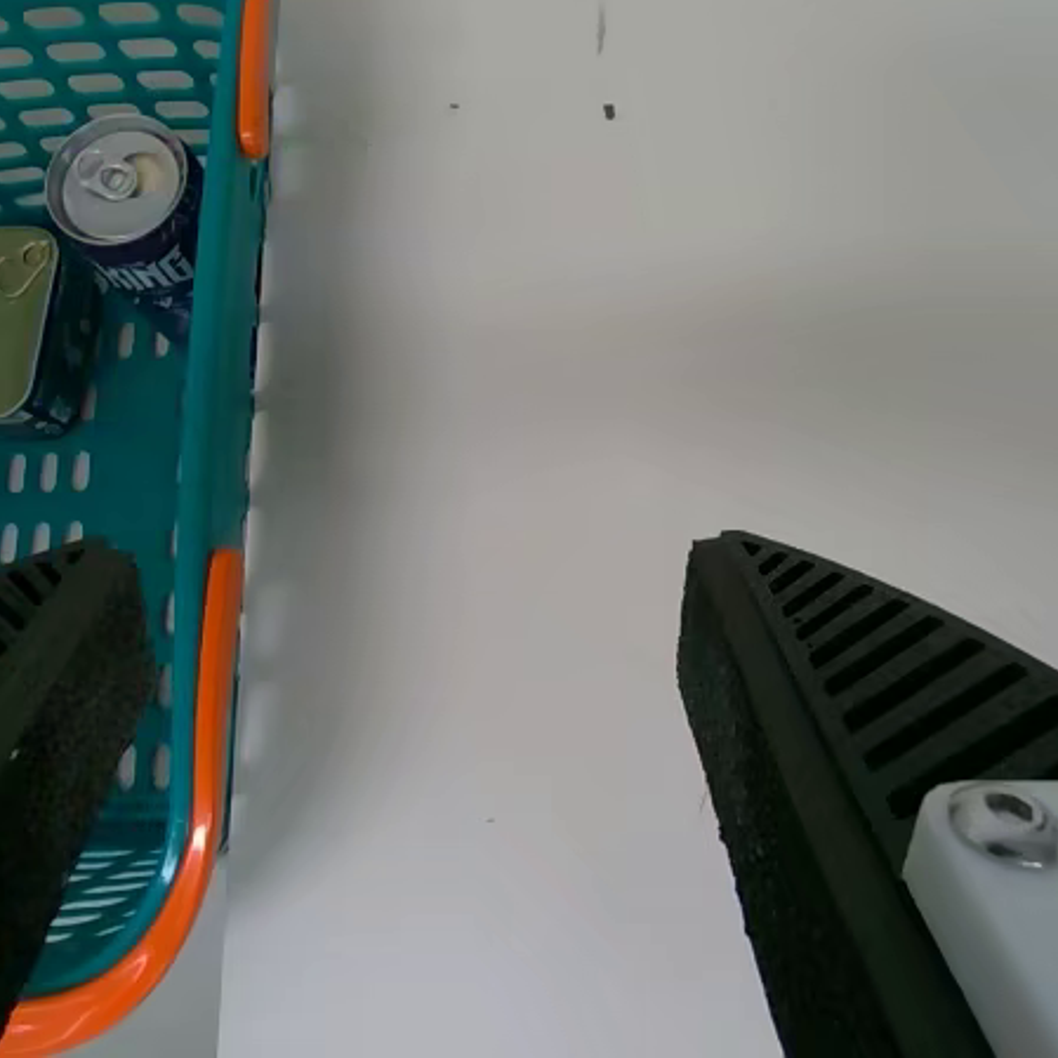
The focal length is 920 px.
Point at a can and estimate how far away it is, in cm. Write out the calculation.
Position in the image: (123, 175)
Opposite edges: (114, 289), (130, 116)
Size in the image = sqrt((130 - 114)^2 + (289 - 116)^2) = 174 px
Actual size ≈ 6.4 cm
Distance = focal length * actual size / size in the image = 920 * 6.4 / 174 = 33.8 cm
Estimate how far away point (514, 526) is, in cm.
30.5
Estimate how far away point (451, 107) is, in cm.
34.5
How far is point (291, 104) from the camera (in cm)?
35.2
